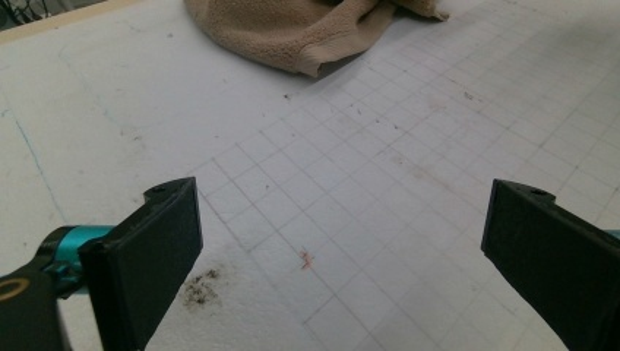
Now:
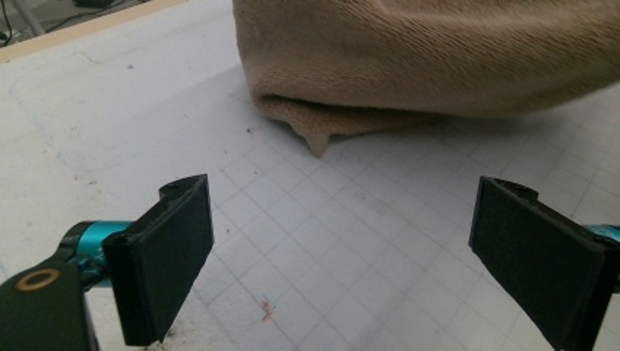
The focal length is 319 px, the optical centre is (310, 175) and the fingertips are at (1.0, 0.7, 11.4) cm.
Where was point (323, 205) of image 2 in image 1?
[361, 167]
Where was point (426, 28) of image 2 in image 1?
out of view
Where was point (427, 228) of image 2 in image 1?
[465, 194]
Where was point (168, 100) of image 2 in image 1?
[207, 66]
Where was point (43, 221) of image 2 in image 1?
[93, 171]
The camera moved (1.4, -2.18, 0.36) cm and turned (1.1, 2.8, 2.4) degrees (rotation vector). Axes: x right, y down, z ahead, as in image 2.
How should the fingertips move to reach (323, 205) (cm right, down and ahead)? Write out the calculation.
In image 1: (361, 167)
Lens distortion: small
With the camera's turn undone = (361, 167) rotated by (-1.1, -2.8, -2.4) degrees = (345, 171)
Shift in y = 171 - 205 = -34 px
Pixels from centre = 171 - 175 = -4 px
Depth = (focal length * move down - pixels from centre * move ahead) / shift = (319 * (-2.18) - (-4) * 0.36) / (-34) = (-695.42 - (-1.44)) / (-34) = -693.98 / (-34) = 20.4 cm
Right of the camera = (x - centre x) * depth / focal length = (323 - 310) * 20.4 / 319 = 0.8 cm
Down from the camera = (y - centre y) * depth / focal length = (205 - 175) * 20.4 / 319 = 1.9 cm
Offset = (right, down, depth) - fingertips = (0.8, 1.9, 20.4) - (1.0, 0.7, 11.4) = (-0.2, 1.2, 9.0) cm
Between the fingers? no
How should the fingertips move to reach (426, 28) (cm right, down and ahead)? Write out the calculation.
In image 1: out of view, so can't triangulate
Depth: about 16.6 cm
Right of the camera = (x - centre x) * depth / focal length = (426 - 310) * 16.6 / 319 = 6.0 cm
Down from the camera = (y - centre y) * depth / focal length = (28 - 175) * 16.6 / 319 = -7.6 cm
Offset = (right, down, depth) - fingertips = (6.0, -7.6, 16.6) - (1.0, 0.7, 11.4) = (5.0, -8.3, 5.2) cm
Between the fingers? no
